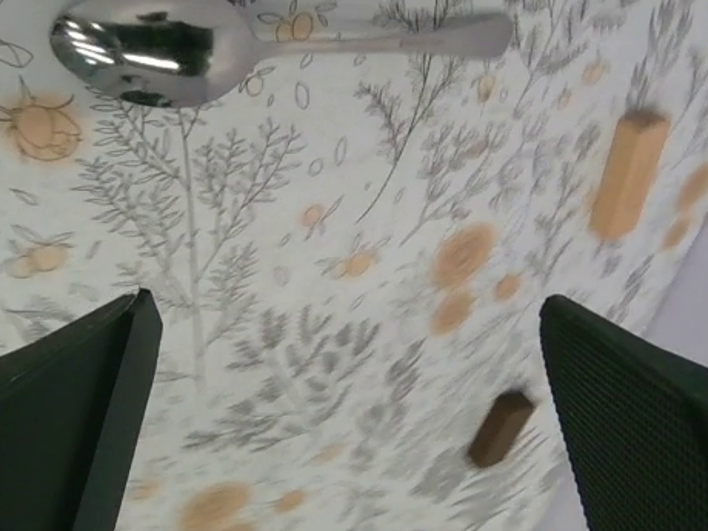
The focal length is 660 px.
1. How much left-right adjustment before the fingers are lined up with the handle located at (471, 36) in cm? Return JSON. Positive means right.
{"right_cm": 4.8}
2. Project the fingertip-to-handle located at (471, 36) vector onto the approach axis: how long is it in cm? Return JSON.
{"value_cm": 13.1}
